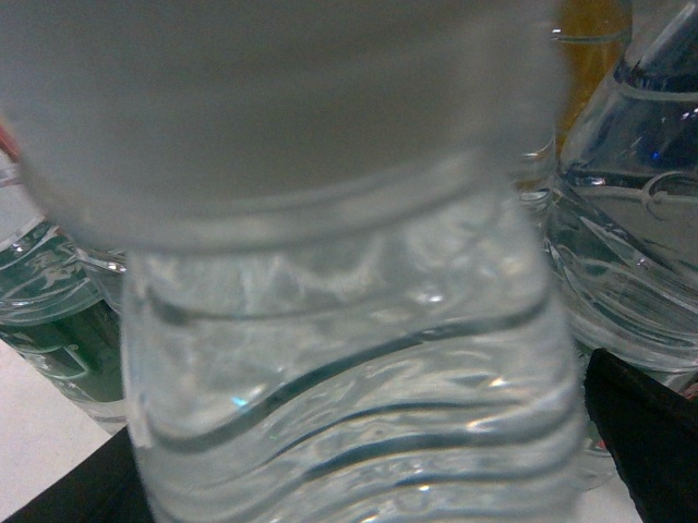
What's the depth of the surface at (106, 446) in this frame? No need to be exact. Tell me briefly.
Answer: About 77 millimetres from the camera.
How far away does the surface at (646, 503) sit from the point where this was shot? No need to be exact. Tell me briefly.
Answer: Its depth is about 78 millimetres.
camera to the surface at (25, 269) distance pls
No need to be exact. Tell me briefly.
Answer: Somewhere near 122 millimetres.
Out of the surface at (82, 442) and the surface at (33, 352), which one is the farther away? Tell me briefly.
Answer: Looks like the surface at (82, 442).
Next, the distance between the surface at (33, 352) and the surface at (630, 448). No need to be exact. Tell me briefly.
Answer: Looks like 173 millimetres.
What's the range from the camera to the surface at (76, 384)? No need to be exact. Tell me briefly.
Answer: 159 millimetres, roughly.
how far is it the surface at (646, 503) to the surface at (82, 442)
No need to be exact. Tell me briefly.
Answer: Just about 248 millimetres.
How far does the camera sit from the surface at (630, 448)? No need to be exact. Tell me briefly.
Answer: The surface at (630, 448) sits about 83 millimetres away.
